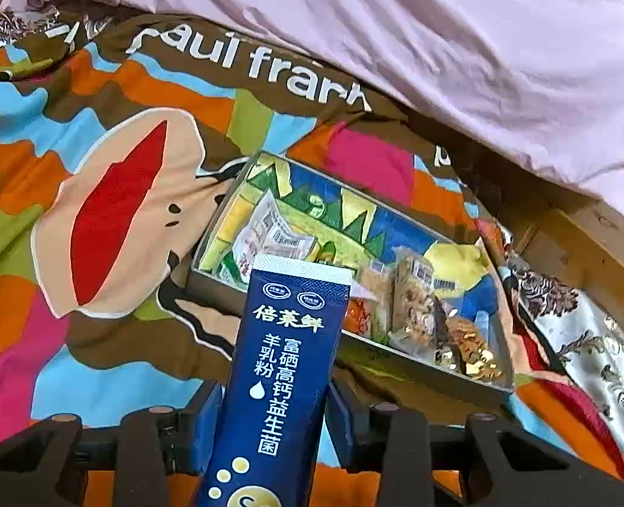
Along the camera's viewing axis, the spot at (356,119) is 26 in out.
Along the camera's viewing axis, the spot at (269,504) is 5 in out.
Along the camera's viewing axis, the spot at (72,393) is 9 in out.
Along the camera's viewing axis, the spot at (275,438) is 5 in out.
Along the camera's viewing axis, the spot at (448,379) is 16 in out.
Along the camera's viewing axis, the spot at (380,166) is 25 in out.
The camera is separated from the spot at (413,56) by 28 in.
